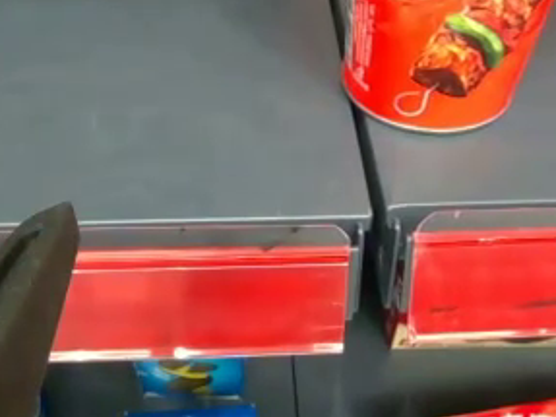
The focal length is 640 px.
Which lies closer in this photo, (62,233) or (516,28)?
(62,233)

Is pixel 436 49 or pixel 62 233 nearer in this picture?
pixel 62 233

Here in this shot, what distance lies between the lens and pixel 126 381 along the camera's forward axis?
1.869ft

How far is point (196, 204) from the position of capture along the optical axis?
20.7cm

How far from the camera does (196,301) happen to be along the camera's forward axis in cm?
20.2

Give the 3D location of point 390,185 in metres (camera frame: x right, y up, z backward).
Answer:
(0.038, 0.008, -0.212)

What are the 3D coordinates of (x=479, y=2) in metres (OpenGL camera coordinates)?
(0.061, 0.062, -0.196)

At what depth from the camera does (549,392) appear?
0.56m

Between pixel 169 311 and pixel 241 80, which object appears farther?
pixel 241 80

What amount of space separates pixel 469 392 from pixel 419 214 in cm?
41.3

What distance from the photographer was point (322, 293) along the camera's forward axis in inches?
8.00

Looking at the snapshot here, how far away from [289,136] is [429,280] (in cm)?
7.0

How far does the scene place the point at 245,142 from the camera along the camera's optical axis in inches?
8.91

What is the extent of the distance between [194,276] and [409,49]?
10.1 cm

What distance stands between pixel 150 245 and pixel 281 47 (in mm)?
106

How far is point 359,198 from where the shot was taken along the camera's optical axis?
0.21 m

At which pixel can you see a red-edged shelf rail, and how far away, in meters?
[148,295], 0.200 meters

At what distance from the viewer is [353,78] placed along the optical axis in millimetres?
233
